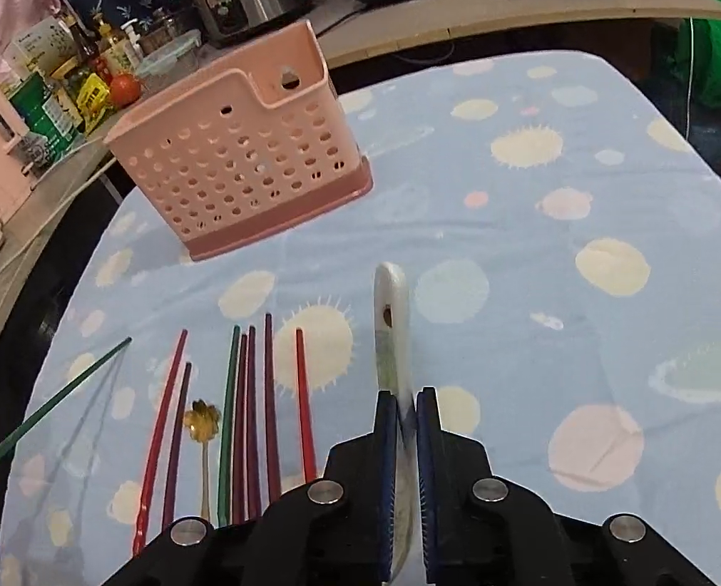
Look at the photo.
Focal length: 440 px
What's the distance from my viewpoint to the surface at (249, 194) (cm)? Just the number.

35.2

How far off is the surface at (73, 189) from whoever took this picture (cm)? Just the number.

54.5

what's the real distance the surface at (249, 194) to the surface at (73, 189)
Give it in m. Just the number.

0.396

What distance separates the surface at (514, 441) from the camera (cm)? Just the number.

20.1

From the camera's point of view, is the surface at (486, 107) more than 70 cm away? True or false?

false

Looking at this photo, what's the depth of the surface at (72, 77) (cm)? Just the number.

81.9

